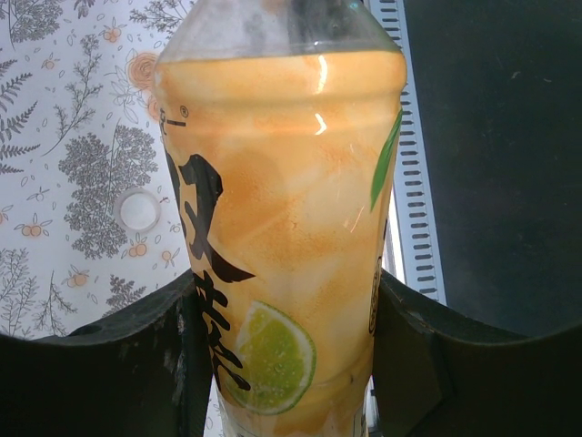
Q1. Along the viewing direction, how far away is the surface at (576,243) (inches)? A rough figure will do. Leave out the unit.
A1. 15

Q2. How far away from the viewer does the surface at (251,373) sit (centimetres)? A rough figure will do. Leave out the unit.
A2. 9

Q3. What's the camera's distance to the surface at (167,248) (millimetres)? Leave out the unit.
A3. 337

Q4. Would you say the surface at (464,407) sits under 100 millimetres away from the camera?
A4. yes

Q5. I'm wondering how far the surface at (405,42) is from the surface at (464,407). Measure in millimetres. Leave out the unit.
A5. 415

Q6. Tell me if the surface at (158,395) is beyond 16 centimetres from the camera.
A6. no

